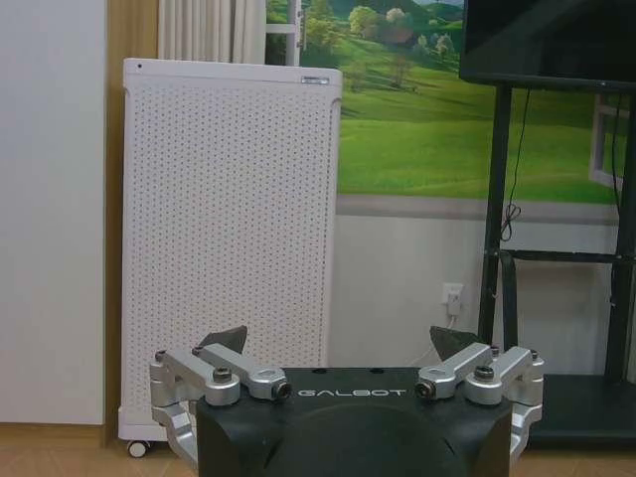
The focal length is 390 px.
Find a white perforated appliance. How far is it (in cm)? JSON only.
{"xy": [230, 239], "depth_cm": 102.1}
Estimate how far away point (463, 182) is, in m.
1.544
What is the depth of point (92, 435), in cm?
110.2
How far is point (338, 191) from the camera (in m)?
1.537
